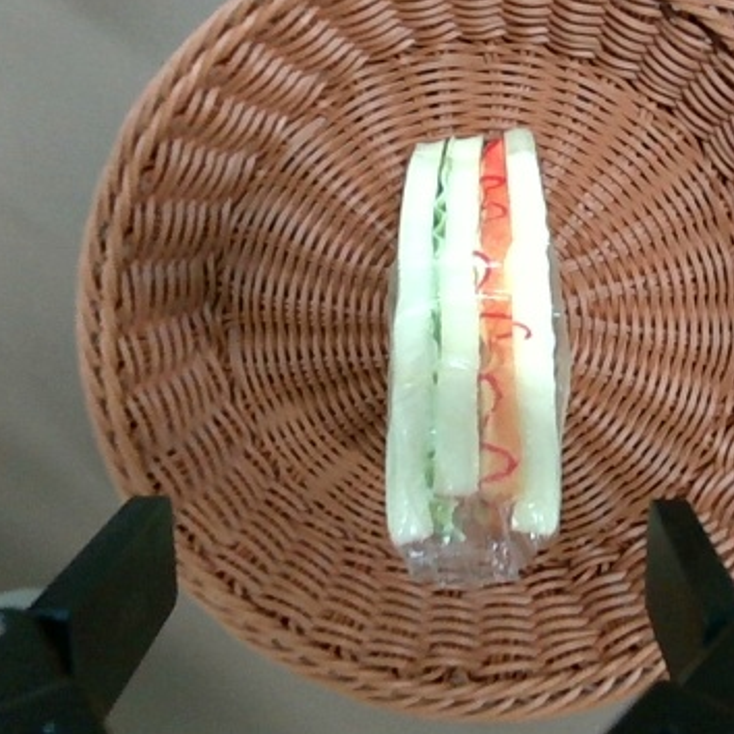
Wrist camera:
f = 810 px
1. Compute the up-down displacement of the basket near 224,160 from the gripper's pointing axis in the gripper frame.
A. up: 6.3 cm
B. down: 6.3 cm
A
2. The sandwich near 475,347 within 20 cm of the fingers' ends?
A. No
B. Yes
B
3. From the tips of the fingers, how far forward along the approach axis is the basket near 224,160?
A. 81.9 cm
B. 47.6 cm
C. 27.7 cm
D. 16.1 cm
D
